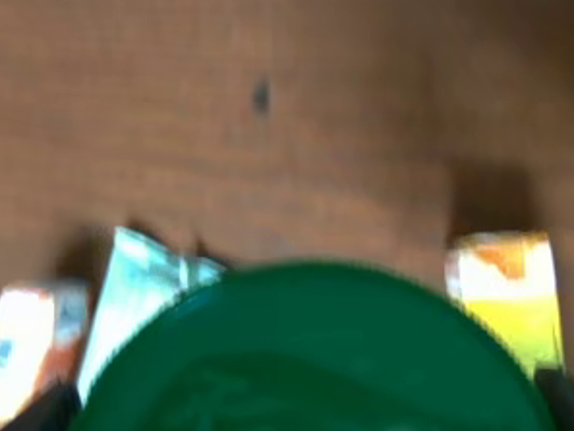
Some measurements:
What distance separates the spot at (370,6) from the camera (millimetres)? 327 millimetres.
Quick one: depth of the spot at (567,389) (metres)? 0.084 metres.
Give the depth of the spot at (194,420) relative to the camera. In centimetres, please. 7.9 centimetres.
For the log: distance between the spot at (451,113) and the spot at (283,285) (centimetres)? 25.5 centimetres.
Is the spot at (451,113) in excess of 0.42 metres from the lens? Nope.
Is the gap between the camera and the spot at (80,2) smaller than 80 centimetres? Yep.
